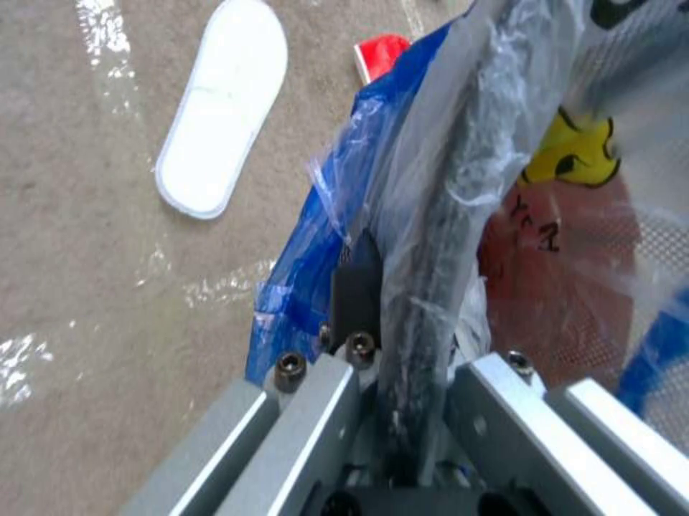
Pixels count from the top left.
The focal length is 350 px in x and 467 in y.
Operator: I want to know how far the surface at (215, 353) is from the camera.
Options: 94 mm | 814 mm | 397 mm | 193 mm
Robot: 397 mm
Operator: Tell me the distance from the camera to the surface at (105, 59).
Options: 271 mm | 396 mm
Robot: 396 mm
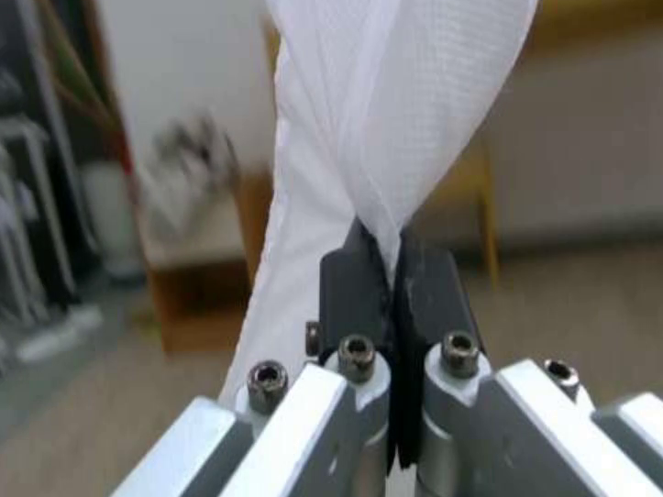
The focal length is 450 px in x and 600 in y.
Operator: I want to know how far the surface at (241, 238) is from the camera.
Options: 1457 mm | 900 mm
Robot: 1457 mm
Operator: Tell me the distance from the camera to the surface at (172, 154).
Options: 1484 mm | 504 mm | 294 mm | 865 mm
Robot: 1484 mm
